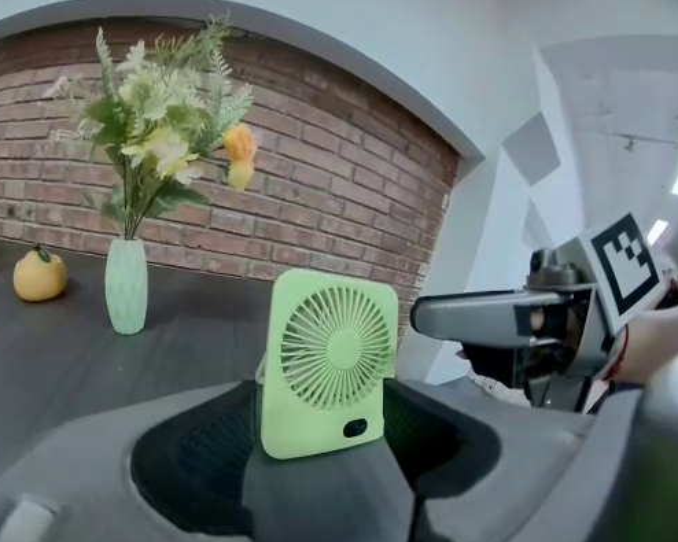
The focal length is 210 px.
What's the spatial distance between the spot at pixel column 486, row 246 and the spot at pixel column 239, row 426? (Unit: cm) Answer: Approx. 90.8 cm
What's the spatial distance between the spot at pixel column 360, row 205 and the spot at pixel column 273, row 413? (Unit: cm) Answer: Approx. 62.4 cm
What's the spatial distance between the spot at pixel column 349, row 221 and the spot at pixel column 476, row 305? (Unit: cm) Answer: Approx. 57.1 cm
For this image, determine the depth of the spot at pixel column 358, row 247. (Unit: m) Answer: Approx. 0.696 m
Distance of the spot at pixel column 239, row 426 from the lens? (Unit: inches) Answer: Approx. 2.4 in
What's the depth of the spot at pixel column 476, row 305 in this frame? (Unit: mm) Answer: Approx. 116 mm
